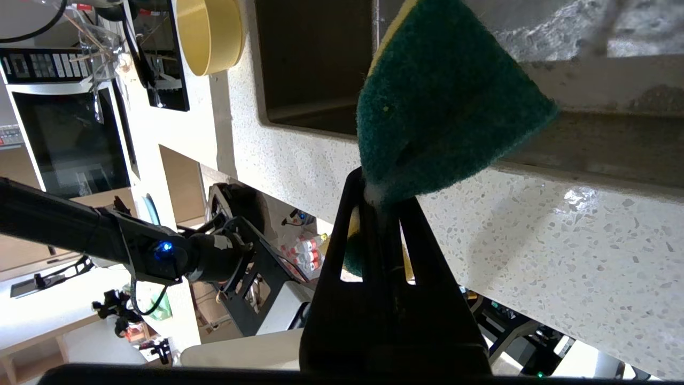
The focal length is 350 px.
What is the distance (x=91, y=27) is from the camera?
1.004m

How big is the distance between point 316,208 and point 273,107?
6.43 inches

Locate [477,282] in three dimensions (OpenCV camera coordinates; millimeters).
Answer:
(101, 66, 256)

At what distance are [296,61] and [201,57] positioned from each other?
0.137 meters

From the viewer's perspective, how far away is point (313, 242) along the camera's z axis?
196.8 centimetres

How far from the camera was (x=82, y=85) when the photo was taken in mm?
1066

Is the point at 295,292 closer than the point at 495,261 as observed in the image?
No

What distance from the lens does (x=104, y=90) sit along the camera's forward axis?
1128 mm

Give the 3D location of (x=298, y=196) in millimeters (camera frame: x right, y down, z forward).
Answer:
(-55, 3, 430)

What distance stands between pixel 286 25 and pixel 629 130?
39.7 cm

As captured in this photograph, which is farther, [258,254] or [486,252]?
[258,254]

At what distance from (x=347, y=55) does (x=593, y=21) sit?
30.7 centimetres

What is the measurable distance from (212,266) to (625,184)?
1.895 feet

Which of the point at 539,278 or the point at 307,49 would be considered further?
the point at 307,49

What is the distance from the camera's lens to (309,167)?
0.397m

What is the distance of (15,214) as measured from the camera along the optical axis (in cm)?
39.4

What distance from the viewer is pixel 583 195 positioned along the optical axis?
189 millimetres

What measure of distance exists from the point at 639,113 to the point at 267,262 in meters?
0.533

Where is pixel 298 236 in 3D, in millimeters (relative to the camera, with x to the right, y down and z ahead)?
(-268, 254, 2083)

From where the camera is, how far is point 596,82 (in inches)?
13.04

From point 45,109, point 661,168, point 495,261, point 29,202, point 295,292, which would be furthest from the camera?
point 45,109

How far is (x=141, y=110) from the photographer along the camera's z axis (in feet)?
3.351

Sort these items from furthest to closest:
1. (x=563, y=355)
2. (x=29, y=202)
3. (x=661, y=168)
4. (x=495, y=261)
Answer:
(x=563, y=355), (x=29, y=202), (x=495, y=261), (x=661, y=168)
